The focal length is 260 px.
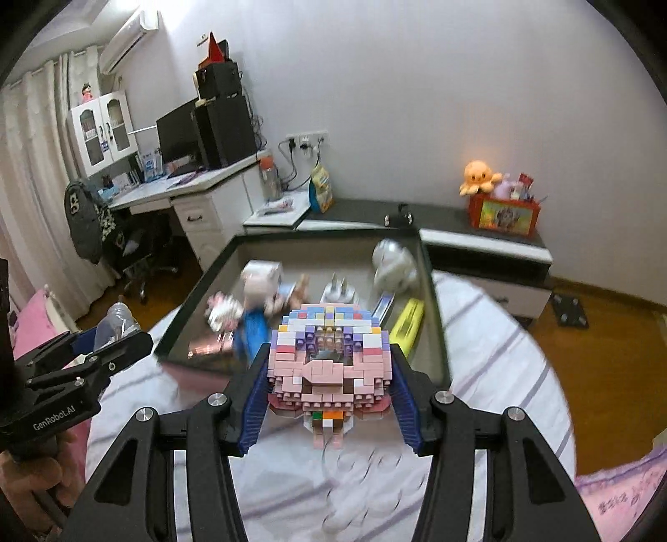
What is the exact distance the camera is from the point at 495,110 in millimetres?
785

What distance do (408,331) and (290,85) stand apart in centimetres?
138.1

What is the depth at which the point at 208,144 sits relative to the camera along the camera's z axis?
1056mm

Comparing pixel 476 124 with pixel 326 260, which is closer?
pixel 326 260

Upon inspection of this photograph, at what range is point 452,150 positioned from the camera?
3.308 feet

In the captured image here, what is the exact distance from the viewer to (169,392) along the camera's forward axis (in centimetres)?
24.1

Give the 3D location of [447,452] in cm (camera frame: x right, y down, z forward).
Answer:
(3.0, 4.2, 5.0)

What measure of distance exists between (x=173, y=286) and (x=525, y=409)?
202.9 centimetres

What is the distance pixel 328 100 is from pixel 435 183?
0.689 m

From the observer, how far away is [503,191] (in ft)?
2.855

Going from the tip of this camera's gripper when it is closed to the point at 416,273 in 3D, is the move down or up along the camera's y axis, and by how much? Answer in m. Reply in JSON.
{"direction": "up", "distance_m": 0.052}

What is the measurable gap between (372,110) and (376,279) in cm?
110.6

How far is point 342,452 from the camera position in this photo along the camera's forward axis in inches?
7.27

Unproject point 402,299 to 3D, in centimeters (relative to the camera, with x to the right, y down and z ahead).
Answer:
(9.2, 1.7, 31.0)

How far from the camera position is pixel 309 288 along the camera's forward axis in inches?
13.70

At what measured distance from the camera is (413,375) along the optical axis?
8.7 cm

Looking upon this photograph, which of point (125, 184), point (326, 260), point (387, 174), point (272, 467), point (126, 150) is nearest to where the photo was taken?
point (272, 467)

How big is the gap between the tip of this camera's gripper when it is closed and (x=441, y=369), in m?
0.109

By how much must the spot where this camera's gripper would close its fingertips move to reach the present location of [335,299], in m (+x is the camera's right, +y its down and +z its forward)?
(0.006, -0.024, 0.116)

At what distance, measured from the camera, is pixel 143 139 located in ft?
5.144

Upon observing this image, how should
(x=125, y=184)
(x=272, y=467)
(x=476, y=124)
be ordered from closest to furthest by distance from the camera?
(x=272, y=467) < (x=476, y=124) < (x=125, y=184)

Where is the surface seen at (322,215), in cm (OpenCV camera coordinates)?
(-3.1, -34.9, 124.9)

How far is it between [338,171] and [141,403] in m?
1.349

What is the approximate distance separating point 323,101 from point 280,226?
693mm

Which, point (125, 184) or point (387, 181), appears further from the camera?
point (125, 184)

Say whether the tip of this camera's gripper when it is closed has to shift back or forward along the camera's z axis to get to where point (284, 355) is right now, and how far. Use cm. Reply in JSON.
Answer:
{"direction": "back", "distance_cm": 2.8}

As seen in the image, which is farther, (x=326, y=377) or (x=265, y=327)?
(x=265, y=327)
